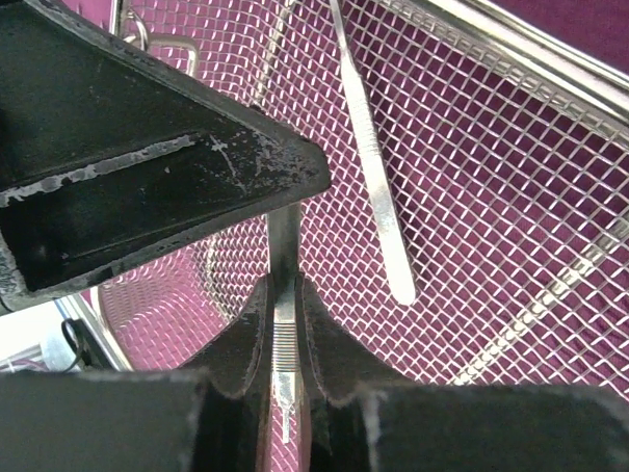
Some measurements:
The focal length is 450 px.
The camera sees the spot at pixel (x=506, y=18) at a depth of 135 millimetres.
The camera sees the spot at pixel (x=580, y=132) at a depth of 131 millimetres.
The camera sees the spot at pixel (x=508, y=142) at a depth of 144 millimetres.
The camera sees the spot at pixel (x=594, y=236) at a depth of 135 millimetres.
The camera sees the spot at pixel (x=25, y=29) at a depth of 90 millimetres.
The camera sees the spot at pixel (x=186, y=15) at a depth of 246 millimetres.
